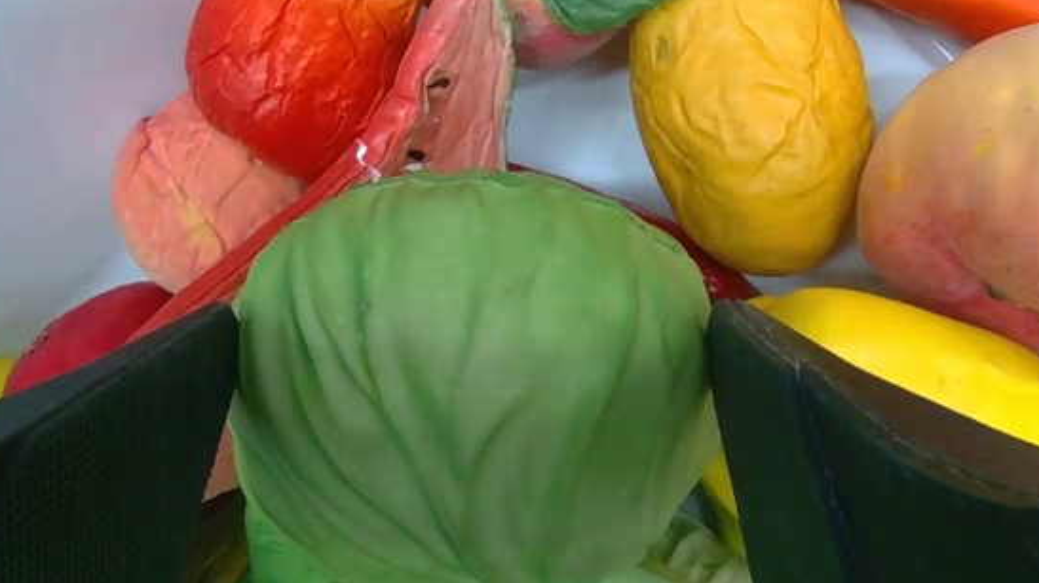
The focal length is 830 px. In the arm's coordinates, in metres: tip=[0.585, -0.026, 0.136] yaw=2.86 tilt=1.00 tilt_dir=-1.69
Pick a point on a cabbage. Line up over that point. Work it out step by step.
Cabbage: at (473, 424)
Spot straight below the gripper: (472, 319)
Error right in the picture ≈ 0.007 m
Error up in the picture ≈ -0.016 m
Picture right, in the arm's axes = (cos(yaw), sin(yaw)) = (cos(2.86), sin(2.86)) = (-0.961, 0.278)
Picture up, in the arm's axes = (-sin(yaw), cos(yaw)) = (-0.278, -0.961)
Move = error right * picture right + error up * picture up = 0.007 * (-0.961, 0.278) + (-0.016) * (-0.278, -0.961) = (-0.002, 0.017) m
Target = tip + move = (0.585, -0.026) + (-0.002, 0.017) = (0.583, -0.009) m
Length of the move = sqrt((-0.002)^2 + 0.017^2) = 0.017 m
Lined up before moving (within 0.02 m)? 0.017 < 0.02, so yes
